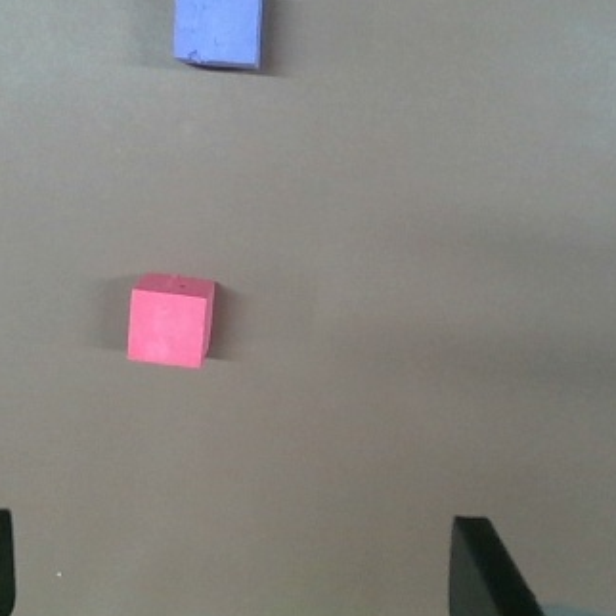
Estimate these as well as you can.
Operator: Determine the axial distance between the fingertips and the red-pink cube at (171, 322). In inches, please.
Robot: 16.5 inches.
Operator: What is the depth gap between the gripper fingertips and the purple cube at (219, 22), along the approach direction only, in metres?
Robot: 0.393 metres.
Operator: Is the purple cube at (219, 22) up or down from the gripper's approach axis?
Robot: Up.
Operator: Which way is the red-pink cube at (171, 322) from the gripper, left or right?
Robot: Left.
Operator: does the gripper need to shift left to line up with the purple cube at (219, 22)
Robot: Yes.
